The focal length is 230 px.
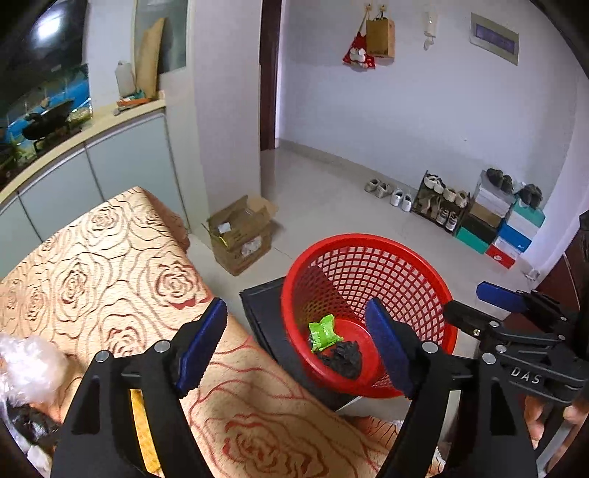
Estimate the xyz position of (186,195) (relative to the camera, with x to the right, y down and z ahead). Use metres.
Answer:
(-0.525, -0.238, 1.007)

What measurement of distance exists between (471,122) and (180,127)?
175.4 cm

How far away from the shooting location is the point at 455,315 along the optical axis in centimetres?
12.5

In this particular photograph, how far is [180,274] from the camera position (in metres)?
0.222

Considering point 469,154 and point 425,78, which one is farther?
point 469,154

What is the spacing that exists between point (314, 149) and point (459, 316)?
215.6cm

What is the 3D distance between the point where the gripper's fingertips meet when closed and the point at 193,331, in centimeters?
6.4

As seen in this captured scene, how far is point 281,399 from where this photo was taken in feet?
0.472

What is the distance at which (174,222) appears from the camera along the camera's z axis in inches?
19.44

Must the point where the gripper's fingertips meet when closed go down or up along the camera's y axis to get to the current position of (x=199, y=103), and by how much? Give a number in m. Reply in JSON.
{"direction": "up", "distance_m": 0.521}

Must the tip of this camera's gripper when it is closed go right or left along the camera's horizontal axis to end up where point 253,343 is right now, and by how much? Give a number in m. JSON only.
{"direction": "left", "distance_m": 0.035}

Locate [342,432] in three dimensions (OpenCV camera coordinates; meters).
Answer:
(0.037, 0.142, 0.124)

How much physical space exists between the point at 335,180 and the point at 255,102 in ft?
3.586

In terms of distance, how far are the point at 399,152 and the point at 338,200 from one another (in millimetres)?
668

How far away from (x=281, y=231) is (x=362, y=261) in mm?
1001

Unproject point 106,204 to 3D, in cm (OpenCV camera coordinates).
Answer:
(-34.6, -7.4, 30.7)

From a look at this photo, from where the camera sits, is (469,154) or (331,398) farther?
(469,154)

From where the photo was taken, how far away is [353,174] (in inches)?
73.86

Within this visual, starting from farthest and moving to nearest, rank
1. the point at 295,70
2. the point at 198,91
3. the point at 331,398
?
the point at 295,70 > the point at 198,91 > the point at 331,398

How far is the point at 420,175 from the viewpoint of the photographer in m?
1.546

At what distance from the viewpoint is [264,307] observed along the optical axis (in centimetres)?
40.4

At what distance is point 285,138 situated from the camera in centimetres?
219.4

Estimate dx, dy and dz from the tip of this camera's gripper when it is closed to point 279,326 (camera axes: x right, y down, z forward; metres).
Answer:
(-0.026, 0.108, 0.248)

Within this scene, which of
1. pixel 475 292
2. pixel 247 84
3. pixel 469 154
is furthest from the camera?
pixel 469 154

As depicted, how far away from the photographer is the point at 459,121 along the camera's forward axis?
3.597 feet

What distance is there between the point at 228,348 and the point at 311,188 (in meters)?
1.574
